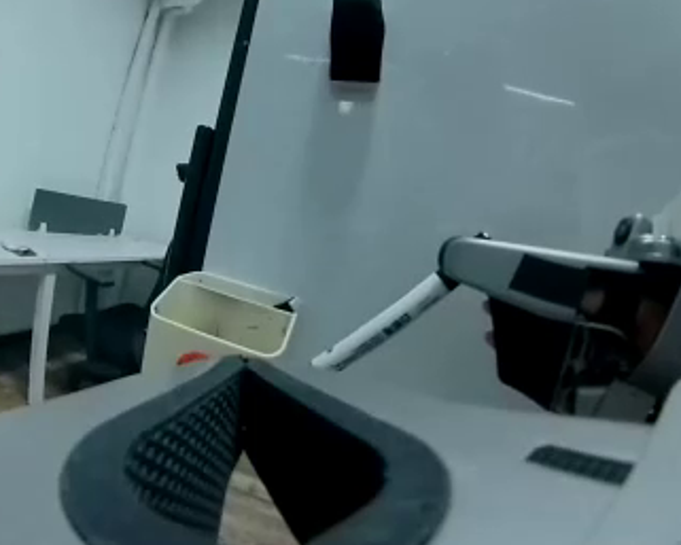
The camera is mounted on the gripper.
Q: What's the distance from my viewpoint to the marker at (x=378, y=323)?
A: 21.0 centimetres
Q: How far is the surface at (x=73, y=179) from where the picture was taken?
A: 154.0 centimetres
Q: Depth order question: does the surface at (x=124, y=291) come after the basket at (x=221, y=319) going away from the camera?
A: Yes
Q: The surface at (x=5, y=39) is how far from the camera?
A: 75.2 centimetres
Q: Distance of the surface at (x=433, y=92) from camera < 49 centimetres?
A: Yes
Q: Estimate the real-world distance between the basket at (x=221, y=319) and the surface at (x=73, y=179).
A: 212.5 centimetres
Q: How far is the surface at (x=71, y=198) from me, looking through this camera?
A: 140.4 centimetres
